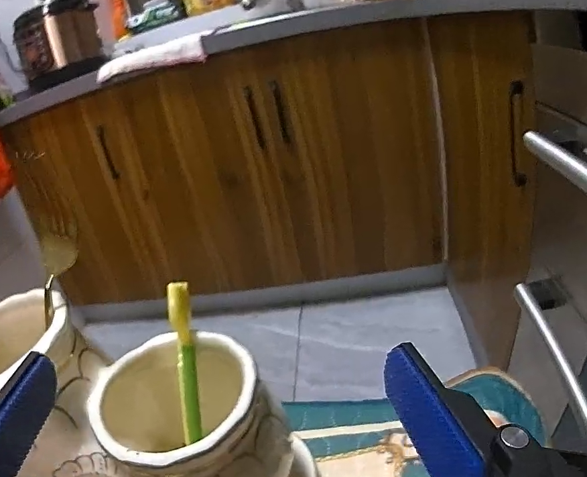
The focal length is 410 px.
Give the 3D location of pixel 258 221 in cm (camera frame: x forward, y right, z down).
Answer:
(106.9, -8.9, -4.5)

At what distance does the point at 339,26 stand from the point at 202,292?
0.82m

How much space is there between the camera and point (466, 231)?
87.7cm

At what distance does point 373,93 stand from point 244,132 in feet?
1.05

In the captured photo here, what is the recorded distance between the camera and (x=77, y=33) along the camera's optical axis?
0.98 meters

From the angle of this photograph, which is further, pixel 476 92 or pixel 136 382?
pixel 476 92

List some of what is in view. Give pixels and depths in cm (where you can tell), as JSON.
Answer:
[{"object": "gold fork", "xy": [58, 251]}, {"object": "green-and-yellow utensil", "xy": [185, 365], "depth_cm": 18.8}]

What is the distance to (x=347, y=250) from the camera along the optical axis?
1103mm

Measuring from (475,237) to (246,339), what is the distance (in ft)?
2.18

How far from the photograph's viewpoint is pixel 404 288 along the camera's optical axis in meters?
1.16

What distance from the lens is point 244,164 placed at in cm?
99.4

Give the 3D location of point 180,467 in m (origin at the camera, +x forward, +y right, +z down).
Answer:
(0.139, -0.041, 0.090)

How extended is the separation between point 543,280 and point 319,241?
65.9cm

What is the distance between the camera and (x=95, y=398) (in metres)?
0.17

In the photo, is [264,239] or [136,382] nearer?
[136,382]

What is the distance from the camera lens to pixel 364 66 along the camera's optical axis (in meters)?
0.87

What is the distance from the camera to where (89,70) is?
101.8 centimetres

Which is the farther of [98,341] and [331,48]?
[98,341]
